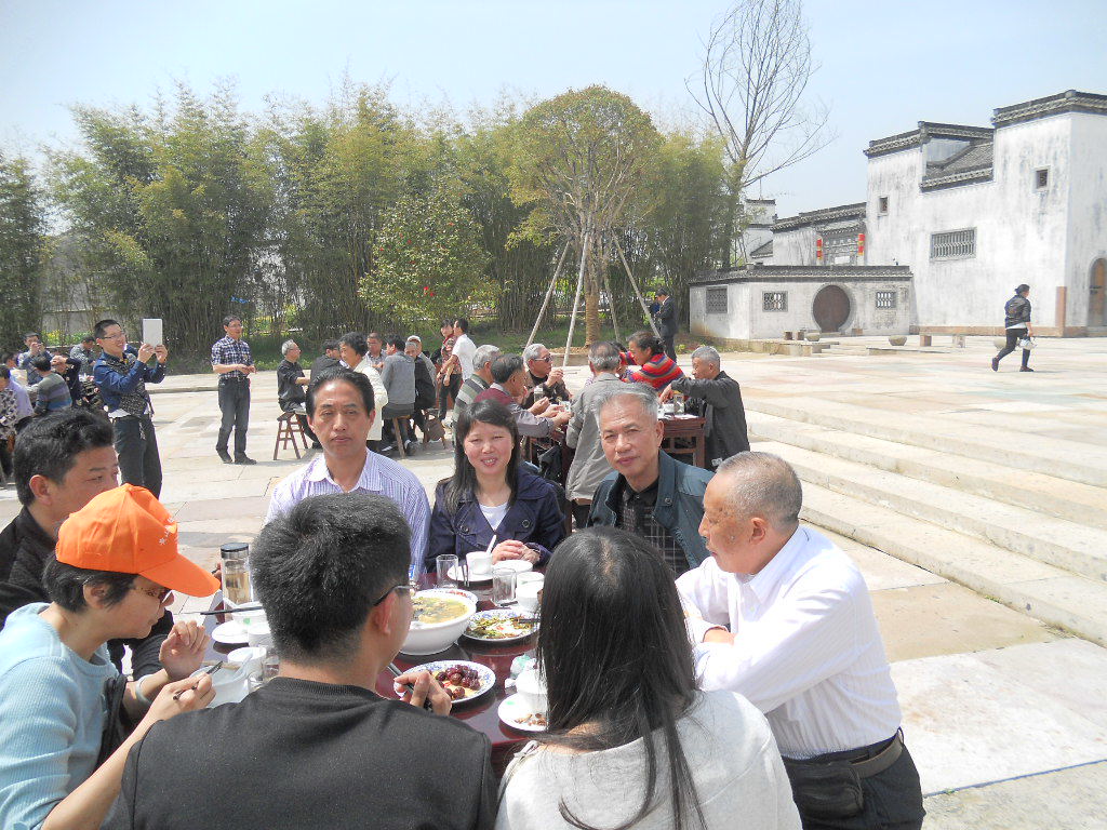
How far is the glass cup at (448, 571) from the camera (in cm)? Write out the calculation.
Opposite edges: (446, 554), (446, 586)
Actual size ~ 9.5 cm
Size in the image = 586 - 554 = 32 px
Focal length ~ 860 px
Distance from the camera = focal length * actual size / size in the image = 860 * 9.5 / 32 = 255.3 cm
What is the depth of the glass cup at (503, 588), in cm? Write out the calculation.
Opposite edges: (505, 566), (501, 606)
Actual size ~ 11.2 cm
Size in the image = sqrt((505 - 501)**2 + (606 - 566)**2) = 40 px
Distance from the camera = focal length * actual size / size in the image = 860 * 11.2 / 40 = 240.8 cm
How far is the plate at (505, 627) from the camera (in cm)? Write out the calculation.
Opposite edges: (468, 625), (538, 625)
Actual size ~ 17.3 cm
Size in the image = 538 - 468 = 70 px
Distance from the camera = focal length * actual size / size in the image = 860 * 17.3 / 70 = 212.5 cm
